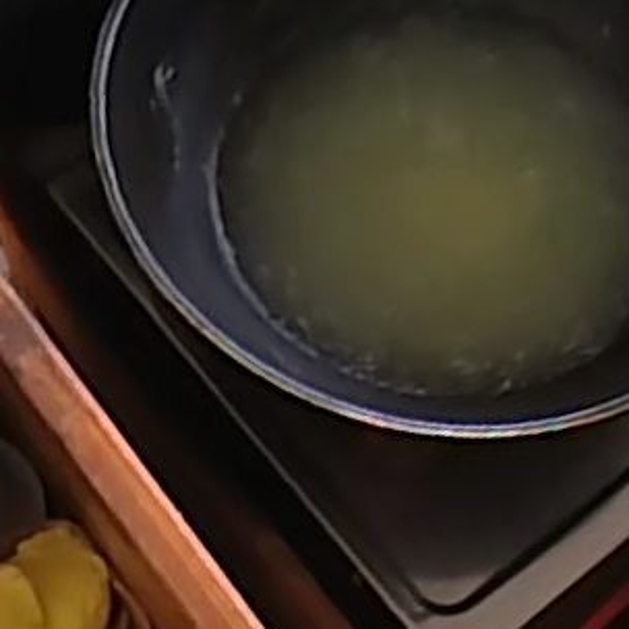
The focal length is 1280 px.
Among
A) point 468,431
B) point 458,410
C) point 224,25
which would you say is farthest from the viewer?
point 224,25

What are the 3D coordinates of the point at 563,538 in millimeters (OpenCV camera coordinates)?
(125, 113, 634)

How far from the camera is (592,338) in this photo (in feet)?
1.99

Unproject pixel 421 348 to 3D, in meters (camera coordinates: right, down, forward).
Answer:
(0.051, 0.016, 0.608)

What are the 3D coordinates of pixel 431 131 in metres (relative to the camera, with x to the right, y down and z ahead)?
(0.061, -0.095, 0.670)

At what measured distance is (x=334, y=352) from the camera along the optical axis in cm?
60.4

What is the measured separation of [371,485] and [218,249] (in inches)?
5.45

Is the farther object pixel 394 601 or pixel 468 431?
pixel 394 601

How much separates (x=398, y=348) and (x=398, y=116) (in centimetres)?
13.6

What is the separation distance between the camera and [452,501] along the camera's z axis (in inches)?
25.48

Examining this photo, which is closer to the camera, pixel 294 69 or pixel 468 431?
pixel 468 431

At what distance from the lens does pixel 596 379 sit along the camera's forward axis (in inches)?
23.27

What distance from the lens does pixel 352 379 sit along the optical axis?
0.59 meters

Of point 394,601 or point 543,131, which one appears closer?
point 394,601

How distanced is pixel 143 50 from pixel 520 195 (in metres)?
0.20

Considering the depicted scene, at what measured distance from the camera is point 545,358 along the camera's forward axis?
0.60 metres

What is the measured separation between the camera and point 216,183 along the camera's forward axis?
641mm

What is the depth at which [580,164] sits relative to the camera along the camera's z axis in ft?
2.15

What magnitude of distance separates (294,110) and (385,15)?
78 millimetres

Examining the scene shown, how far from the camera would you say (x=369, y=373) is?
0.60 metres

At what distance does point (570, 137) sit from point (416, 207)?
9.0 centimetres

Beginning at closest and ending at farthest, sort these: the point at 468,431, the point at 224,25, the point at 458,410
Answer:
the point at 468,431 → the point at 458,410 → the point at 224,25

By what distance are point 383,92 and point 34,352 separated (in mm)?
304
